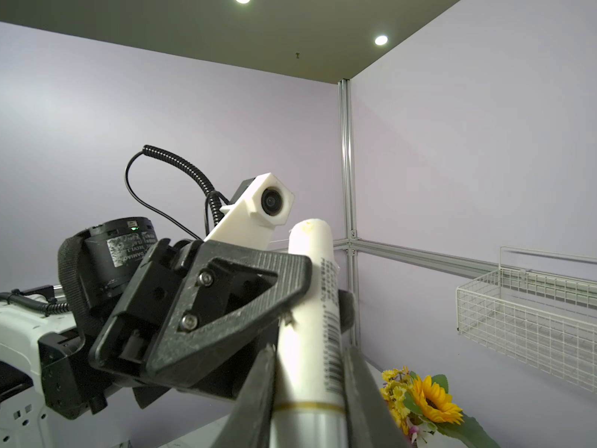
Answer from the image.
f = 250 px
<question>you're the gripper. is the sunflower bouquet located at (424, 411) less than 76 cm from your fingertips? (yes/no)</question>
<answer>Yes.</answer>
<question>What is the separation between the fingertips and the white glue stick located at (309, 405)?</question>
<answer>Right now, the white glue stick located at (309, 405) is 2.4 cm from the gripper tips.</answer>
